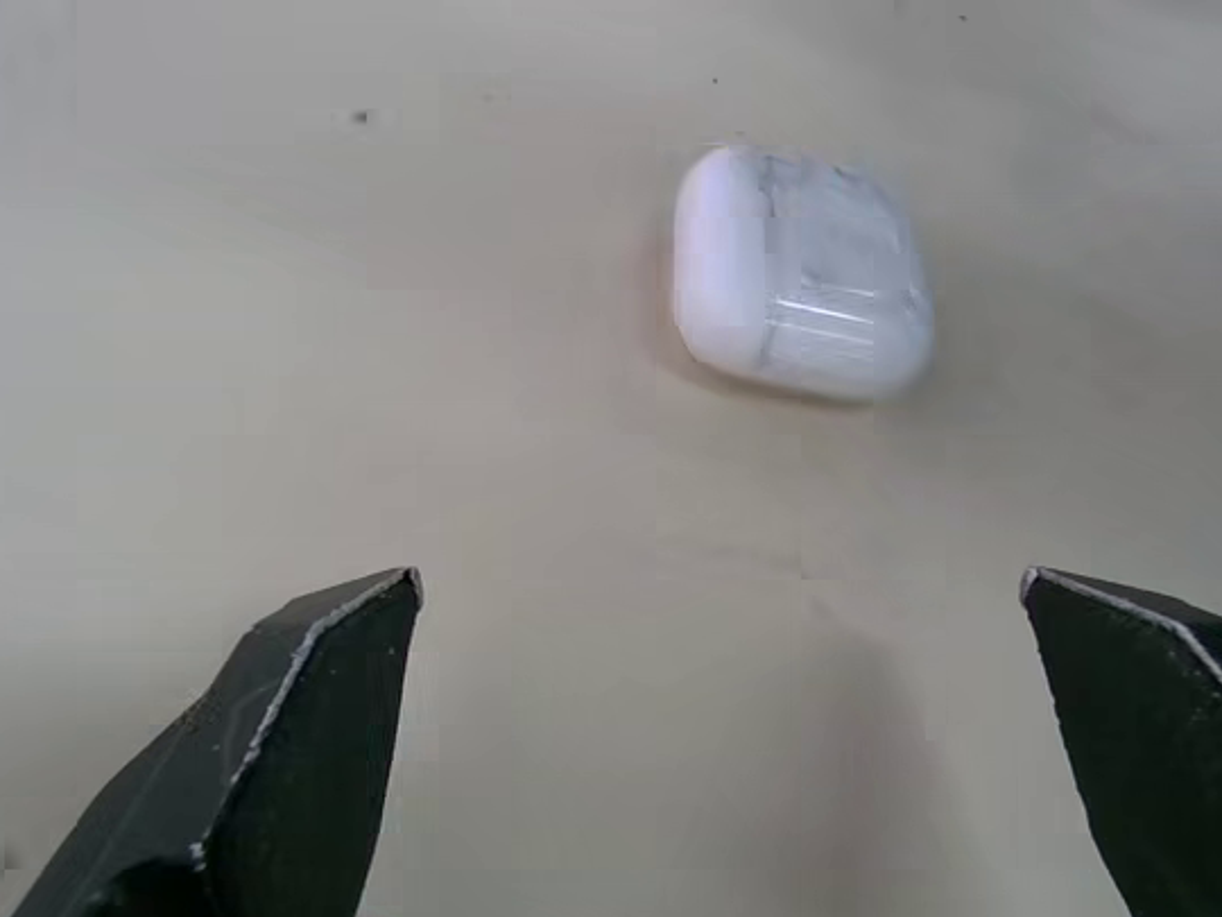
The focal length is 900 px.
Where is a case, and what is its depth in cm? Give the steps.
Position in the image: (802, 277)
Edge pixels: (673, 253), (930, 296)
Span in the image = sqrt((930 - 673)**2 + (296 - 253)**2) = 261 px
Real span ~ 4.4 cm
Depth = focal length * real span / span in the image = 900 * 4.4 / 261 = 15.2 cm
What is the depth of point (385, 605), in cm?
8.6
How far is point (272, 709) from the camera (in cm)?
6.5
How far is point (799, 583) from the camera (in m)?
0.127
